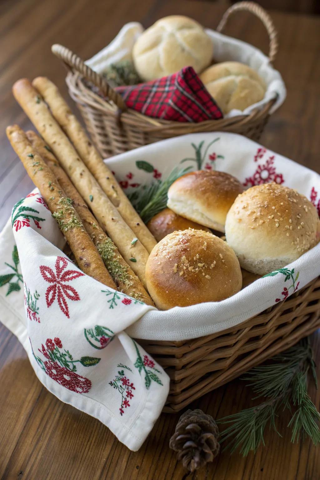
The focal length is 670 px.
Query: How about the breadstick located at (81, 178), does it exceed 30 millimetres across? Answer yes or no.
Result: No.
Query: which one is more distant the bread roll located at (191, 270) or the pine sprig located at (154, 195)
Result: In terms of distance to the camera, between the bread roll located at (191, 270) and the pine sprig located at (154, 195) the larger belongs to the pine sprig.
Query: Determine the physical width of the bread roll located at (191, 270).
Result: A gripper closing on the bread roll located at (191, 270) needs an opening of about 73 millimetres.
Query: the depth at the breadstick located at (81, 178)?
Result: The depth of the breadstick located at (81, 178) is 602 millimetres.
